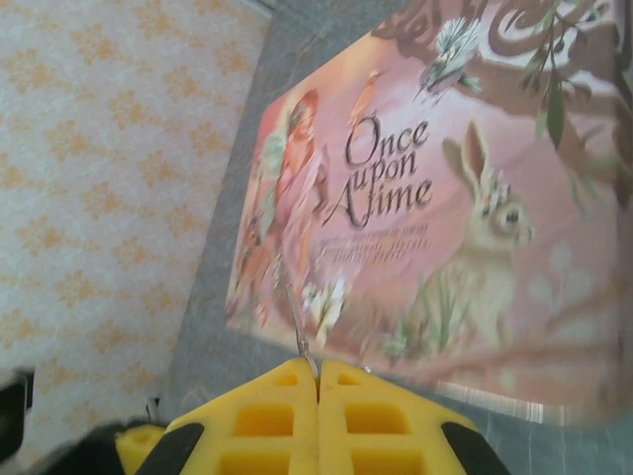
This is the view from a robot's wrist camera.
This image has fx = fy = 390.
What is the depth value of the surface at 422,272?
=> 14.9 centimeters
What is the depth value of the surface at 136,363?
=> 65.7 centimeters
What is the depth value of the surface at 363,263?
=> 17.8 centimeters
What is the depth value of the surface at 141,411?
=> 67.7 centimeters
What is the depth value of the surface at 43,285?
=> 56.5 centimeters
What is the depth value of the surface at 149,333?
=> 65.9 centimeters
